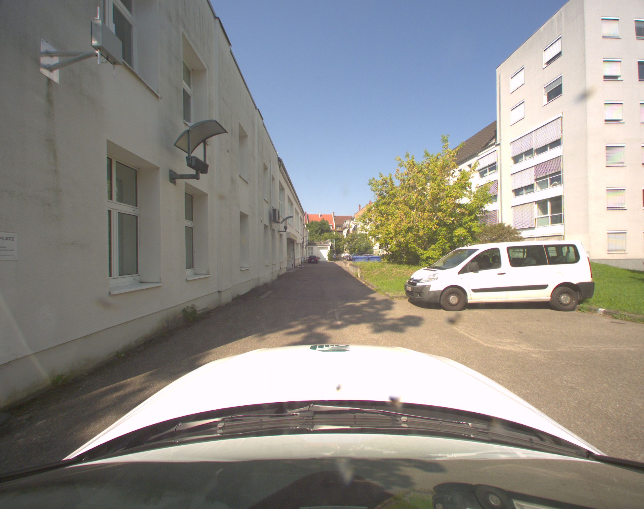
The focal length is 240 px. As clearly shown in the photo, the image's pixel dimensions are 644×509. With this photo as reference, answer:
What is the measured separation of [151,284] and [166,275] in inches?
11.6

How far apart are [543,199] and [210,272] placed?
25945mm

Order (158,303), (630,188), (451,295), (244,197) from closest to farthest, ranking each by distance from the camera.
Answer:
(158,303)
(451,295)
(244,197)
(630,188)

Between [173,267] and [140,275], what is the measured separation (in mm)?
583

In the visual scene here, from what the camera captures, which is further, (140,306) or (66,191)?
(140,306)

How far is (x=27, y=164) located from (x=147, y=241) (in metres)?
2.27

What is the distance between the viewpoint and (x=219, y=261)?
7.36 m

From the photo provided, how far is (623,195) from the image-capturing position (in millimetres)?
17288

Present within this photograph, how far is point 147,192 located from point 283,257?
52.4ft

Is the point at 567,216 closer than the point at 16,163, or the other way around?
the point at 16,163

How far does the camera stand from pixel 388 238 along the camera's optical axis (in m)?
17.4

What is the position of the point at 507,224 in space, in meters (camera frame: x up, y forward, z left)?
(2.84, 23.89, -17.91)

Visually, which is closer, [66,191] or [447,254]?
[66,191]

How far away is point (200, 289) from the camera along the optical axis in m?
6.26

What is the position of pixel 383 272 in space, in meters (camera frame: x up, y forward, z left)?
(-1.17, 15.13, -3.55)

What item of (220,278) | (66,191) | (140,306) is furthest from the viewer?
(220,278)

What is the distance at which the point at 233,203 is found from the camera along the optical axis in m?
8.74

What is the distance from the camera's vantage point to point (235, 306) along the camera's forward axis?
7.31 m

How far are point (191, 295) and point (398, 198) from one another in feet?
48.2

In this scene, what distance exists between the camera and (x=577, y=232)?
1792 cm

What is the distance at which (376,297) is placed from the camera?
889 cm

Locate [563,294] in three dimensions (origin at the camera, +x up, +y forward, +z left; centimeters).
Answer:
(-110, 656, -646)

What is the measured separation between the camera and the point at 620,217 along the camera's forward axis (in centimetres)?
1719
